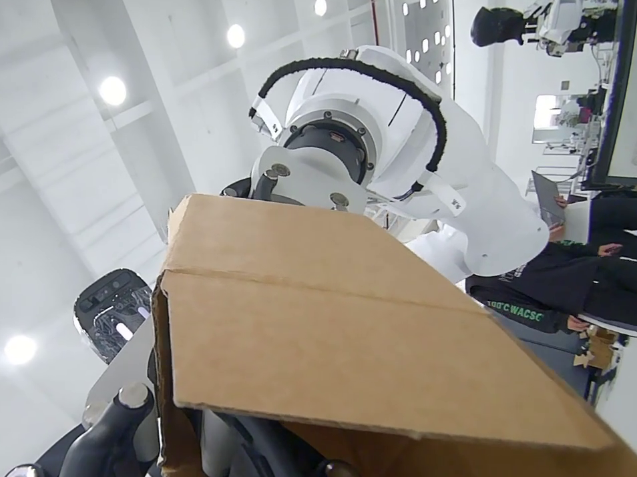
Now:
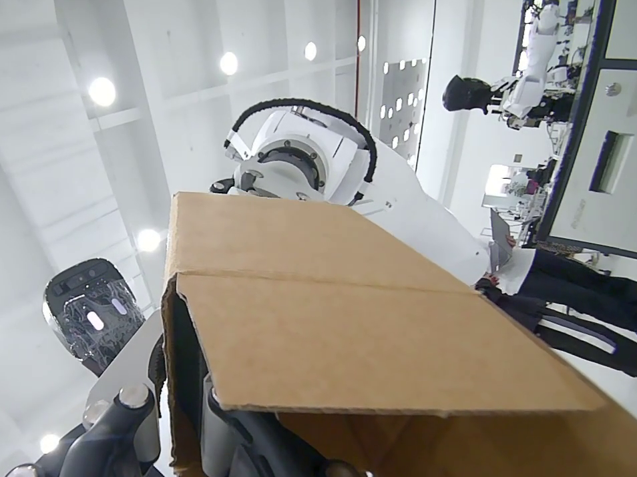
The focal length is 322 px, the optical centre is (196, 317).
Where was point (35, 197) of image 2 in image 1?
[64, 207]
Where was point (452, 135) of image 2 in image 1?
[489, 70]
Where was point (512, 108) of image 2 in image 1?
[550, 34]
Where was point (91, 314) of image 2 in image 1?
[119, 325]
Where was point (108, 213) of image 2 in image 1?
[135, 211]
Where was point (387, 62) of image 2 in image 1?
[406, 3]
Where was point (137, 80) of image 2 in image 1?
[145, 72]
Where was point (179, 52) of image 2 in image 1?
[183, 35]
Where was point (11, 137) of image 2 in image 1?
[33, 152]
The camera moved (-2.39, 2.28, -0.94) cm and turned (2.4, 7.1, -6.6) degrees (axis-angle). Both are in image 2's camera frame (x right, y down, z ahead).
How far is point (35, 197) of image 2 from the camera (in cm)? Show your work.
In image 1: (64, 207)
Lens distortion: small
Without the rotation = (64, 207) rotated by (-2.4, -7.1, 6.6) degrees = (31, 199)
Disparity in x = 31 - 35 = -4 px, too small to triangulate
Depth by eye ~ 302.2 cm
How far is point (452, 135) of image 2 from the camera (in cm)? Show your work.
In image 1: (489, 70)
Lens distortion: too large to triangulate
Depth by eye ~ 504.4 cm
